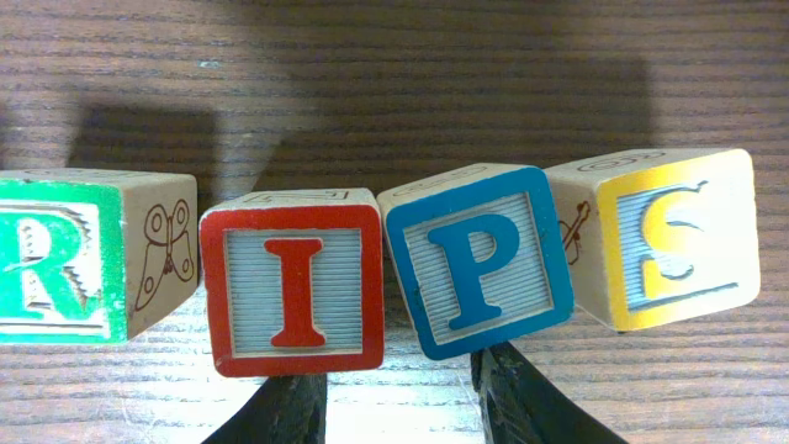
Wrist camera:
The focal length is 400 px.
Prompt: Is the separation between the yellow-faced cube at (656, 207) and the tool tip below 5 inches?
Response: Yes

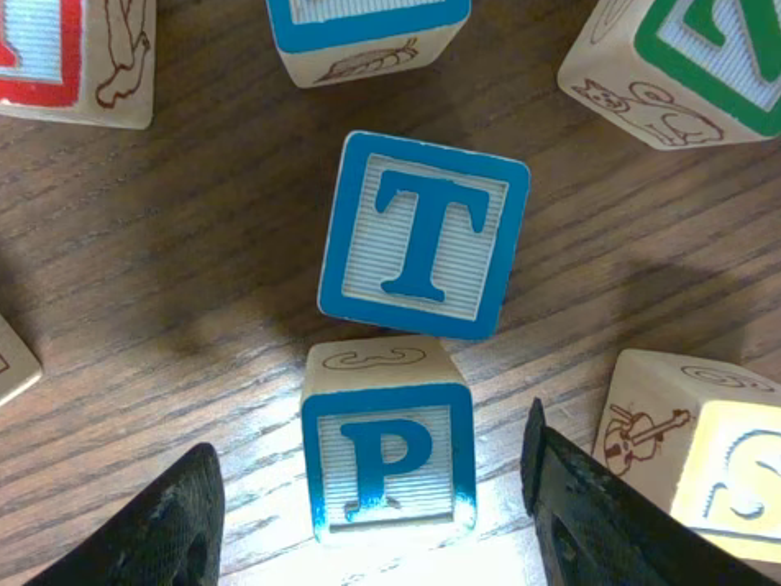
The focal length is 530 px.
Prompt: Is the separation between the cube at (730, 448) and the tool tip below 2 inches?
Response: No

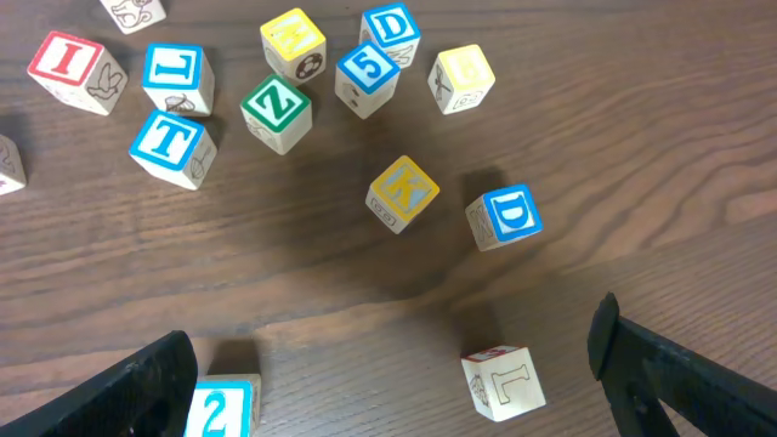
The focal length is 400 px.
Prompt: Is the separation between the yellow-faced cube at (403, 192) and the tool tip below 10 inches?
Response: Yes

